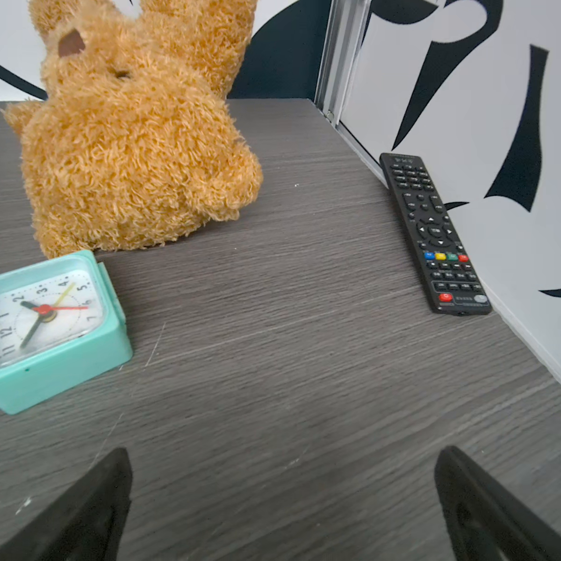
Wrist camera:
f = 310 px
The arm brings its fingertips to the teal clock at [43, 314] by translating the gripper 11.8 cm to the left, 0.5 cm up and 7.2 cm forward.
